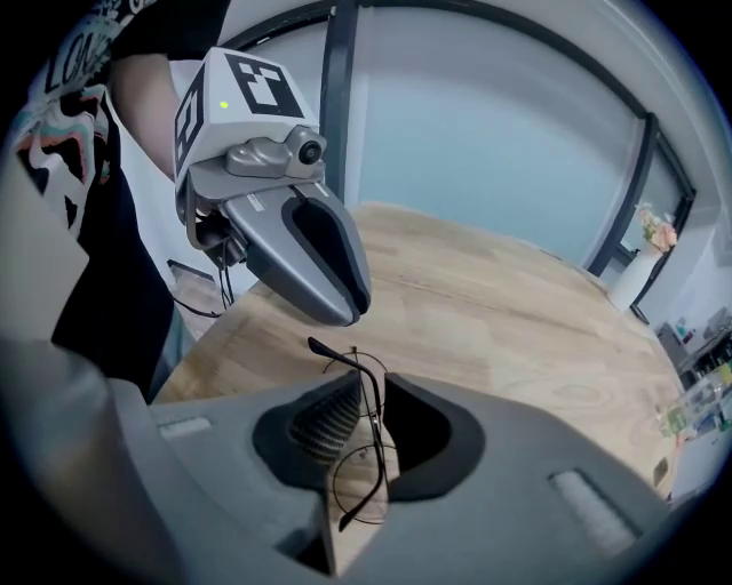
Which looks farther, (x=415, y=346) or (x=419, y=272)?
(x=419, y=272)

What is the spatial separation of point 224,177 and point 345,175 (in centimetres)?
93.2

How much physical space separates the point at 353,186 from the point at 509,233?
894 mm

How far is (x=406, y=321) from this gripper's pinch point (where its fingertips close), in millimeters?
97

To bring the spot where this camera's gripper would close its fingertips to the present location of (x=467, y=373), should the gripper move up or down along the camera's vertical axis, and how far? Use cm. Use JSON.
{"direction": "down", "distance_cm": 2.7}

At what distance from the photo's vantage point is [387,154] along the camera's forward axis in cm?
72.0

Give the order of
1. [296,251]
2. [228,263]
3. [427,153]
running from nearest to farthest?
[296,251] < [228,263] < [427,153]

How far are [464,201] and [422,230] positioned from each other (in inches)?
22.68

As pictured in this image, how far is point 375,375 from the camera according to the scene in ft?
0.46

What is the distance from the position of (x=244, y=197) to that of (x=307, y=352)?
0.13 metres

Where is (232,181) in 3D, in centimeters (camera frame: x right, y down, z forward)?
(-8.0, -6.4, 7.6)

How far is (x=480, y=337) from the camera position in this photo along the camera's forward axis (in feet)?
0.58

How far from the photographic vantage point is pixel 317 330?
16.9 centimetres

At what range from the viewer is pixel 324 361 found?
14.6 centimetres

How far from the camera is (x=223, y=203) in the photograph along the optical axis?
0.242ft

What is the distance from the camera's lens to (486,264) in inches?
12.28

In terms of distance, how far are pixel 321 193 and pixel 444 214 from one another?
2.869 ft

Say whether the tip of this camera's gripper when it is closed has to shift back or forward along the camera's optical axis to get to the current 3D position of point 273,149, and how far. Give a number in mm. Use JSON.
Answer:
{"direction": "back", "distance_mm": 20}

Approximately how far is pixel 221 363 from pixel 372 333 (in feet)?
0.50

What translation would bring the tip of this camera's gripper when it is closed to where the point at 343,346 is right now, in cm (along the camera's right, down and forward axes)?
(-1.7, 0.1, 5.3)

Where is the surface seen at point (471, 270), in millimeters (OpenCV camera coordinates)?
(186, -35, 287)

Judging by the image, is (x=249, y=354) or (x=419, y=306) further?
(x=419, y=306)

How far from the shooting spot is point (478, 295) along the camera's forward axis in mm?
235

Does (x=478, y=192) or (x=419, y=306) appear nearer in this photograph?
(x=419, y=306)

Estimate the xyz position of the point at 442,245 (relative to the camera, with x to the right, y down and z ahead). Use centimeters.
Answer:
(15.8, -9.7, 35.5)

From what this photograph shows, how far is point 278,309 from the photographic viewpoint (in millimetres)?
185

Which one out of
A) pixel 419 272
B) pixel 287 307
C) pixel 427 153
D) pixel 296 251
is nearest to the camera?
pixel 296 251
